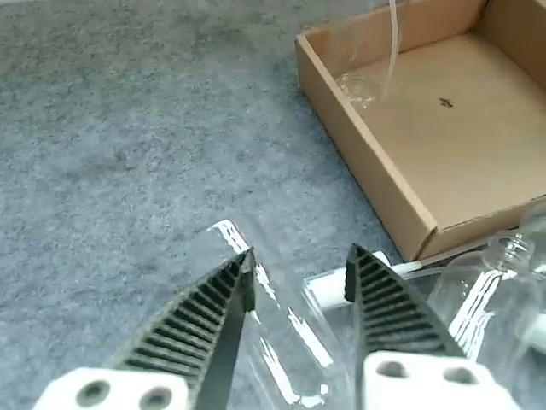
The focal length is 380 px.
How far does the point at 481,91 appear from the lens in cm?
26.4

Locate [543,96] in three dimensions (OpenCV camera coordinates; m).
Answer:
(0.177, -0.072, 0.253)

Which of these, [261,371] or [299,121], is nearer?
[261,371]

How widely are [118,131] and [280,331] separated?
174 mm

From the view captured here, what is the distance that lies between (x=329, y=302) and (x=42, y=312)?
150 mm

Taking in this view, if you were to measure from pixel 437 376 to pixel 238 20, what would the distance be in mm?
317

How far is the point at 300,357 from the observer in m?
0.18

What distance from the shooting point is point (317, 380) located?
179mm

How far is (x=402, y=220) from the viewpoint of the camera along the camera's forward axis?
19.0 centimetres

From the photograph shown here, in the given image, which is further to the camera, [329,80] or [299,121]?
[299,121]

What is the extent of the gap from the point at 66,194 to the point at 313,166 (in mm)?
154

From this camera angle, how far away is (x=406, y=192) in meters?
0.18

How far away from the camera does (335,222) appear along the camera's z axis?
0.722 ft

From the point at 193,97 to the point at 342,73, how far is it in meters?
0.11

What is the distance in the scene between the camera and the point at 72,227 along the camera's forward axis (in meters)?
0.23

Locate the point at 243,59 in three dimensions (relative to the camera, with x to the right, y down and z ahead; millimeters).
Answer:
(-23, -112, 297)

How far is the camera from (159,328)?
9.4cm

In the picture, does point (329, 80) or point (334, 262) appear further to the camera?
point (329, 80)

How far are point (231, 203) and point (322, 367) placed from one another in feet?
0.34

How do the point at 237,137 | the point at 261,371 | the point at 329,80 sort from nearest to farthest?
1. the point at 261,371
2. the point at 329,80
3. the point at 237,137

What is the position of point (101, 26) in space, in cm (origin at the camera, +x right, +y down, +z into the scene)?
(-14.5, -15.2, 32.8)

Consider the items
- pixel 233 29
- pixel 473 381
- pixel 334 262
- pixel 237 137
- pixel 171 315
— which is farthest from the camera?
pixel 233 29

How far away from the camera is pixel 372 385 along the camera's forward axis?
0.07 meters
